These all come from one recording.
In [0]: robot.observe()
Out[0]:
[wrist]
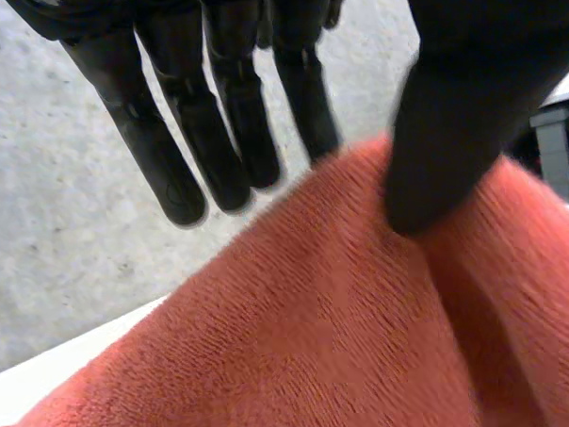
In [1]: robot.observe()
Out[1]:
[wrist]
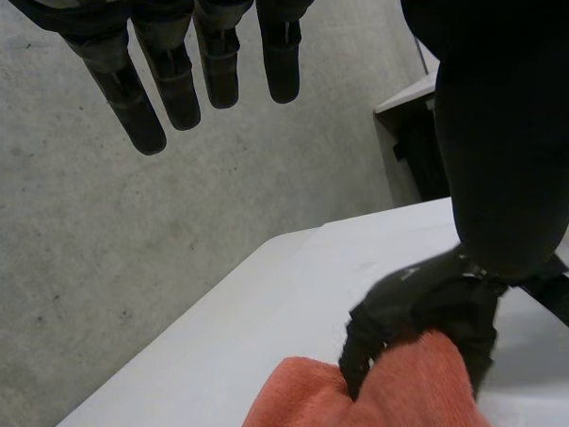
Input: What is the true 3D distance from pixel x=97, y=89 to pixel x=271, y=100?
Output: 54.2 centimetres
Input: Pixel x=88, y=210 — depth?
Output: I'd estimate 66.6 centimetres.
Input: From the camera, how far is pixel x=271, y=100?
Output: 114.5 centimetres or so.
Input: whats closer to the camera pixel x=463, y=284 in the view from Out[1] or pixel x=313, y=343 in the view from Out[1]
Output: Pixel x=463, y=284 in the view from Out[1] is nearer.
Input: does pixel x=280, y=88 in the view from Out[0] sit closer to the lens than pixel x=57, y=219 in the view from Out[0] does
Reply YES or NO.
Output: NO.
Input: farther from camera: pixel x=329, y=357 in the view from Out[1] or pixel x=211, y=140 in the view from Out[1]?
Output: pixel x=211, y=140 in the view from Out[1]
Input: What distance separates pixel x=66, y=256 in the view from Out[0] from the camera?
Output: Estimated at 57.7 centimetres.
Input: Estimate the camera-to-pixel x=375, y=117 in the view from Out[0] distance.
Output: 113.2 centimetres or so.
